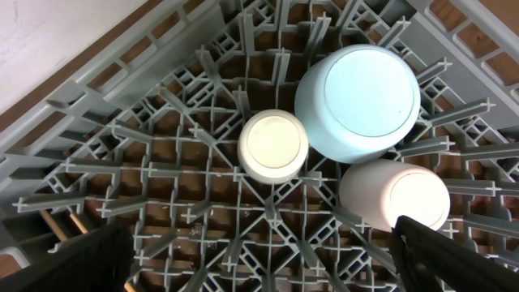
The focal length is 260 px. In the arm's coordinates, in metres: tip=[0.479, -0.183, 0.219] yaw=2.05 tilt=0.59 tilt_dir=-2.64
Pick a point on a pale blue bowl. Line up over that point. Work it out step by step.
Pale blue bowl: at (358, 94)
Going straight down, the gripper lands at: (261, 204)
Error right in the picture: about 0.087 m
Error up in the picture: about 0.102 m
Picture right, in the arm's axes = (cos(yaw), sin(yaw)) = (cos(2.05), sin(2.05)) = (-0.461, 0.887)
Picture up, in the arm's axes = (-sin(yaw), cos(yaw)) = (-0.887, -0.461)
Move = error right * picture right + error up * picture up = 0.087 * (-0.461, 0.887) + 0.102 * (-0.887, -0.461) = (-0.131, 0.030) m
New position = tip + move = (0.479, -0.183) + (-0.131, 0.030) = (0.348, -0.153) m
Length of the move = sqrt((-0.131)^2 + 0.030^2) = 0.134 m
Lined up to begin with (within 0.02 m)? 0.134 >= 0.02, so no
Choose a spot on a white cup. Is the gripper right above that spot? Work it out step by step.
White cup: at (390, 189)
Going straight down, the gripper lands at: (261, 204)
Error right in the picture: about 0.110 m
Error up in the picture: about 0.018 m
Picture right, in the arm's axes = (cos(yaw), sin(yaw)) = (cos(2.05), sin(2.05)) = (-0.461, 0.887)
Picture up, in the arm's axes = (-sin(yaw), cos(yaw)) = (-0.887, -0.461)
Move = error right * picture right + error up * picture up = 0.110 * (-0.461, 0.887) + 0.018 * (-0.887, -0.461) = (-0.067, 0.089) m
New position = tip + move = (0.479, -0.183) + (-0.067, 0.089) = (0.412, -0.094) m
Length of the move = sqrt((-0.067)^2 + 0.089^2) = 0.111 m
Lined up (within 0.02 m)? 0.111 >= 0.02, so no
